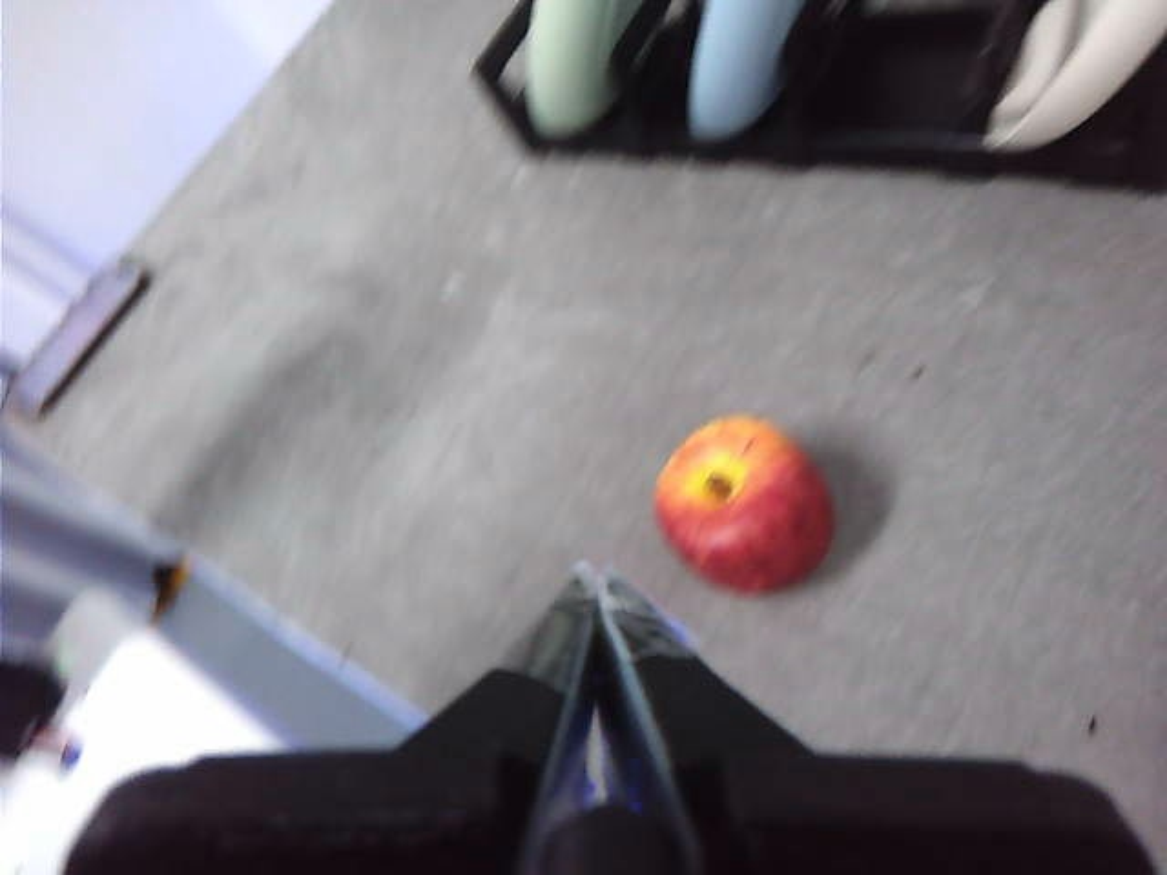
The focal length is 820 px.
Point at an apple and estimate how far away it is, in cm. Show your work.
Location: (746, 502)
Edge pixels: (681, 442), (810, 571)
Span in pixels = sqrt((810 - 681)**2 + (571 - 442)**2) = 182 px
True span ~ 7.5 cm
Distance = focal length * true span / span in pixels = 820 * 7.5 / 182 = 33.8 cm
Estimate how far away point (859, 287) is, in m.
0.43
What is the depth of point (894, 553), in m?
0.35
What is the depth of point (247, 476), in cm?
56.2
